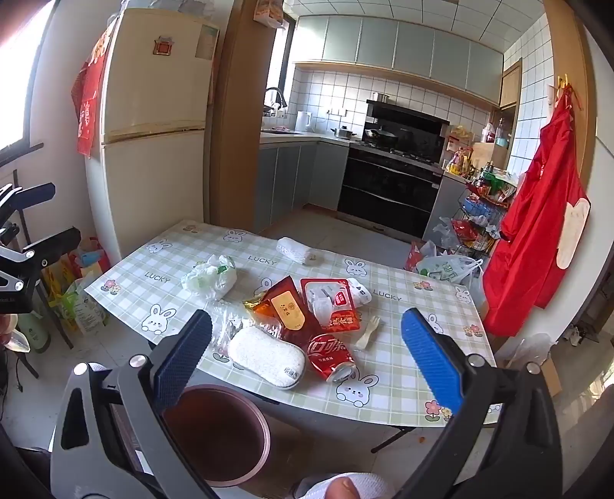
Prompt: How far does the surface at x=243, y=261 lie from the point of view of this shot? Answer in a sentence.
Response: That's 0.744m.

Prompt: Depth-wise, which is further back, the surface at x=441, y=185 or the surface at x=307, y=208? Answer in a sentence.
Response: The surface at x=307, y=208, it's more distant.

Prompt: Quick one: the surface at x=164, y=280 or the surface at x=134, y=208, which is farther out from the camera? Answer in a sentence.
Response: The surface at x=134, y=208 sits farther back.

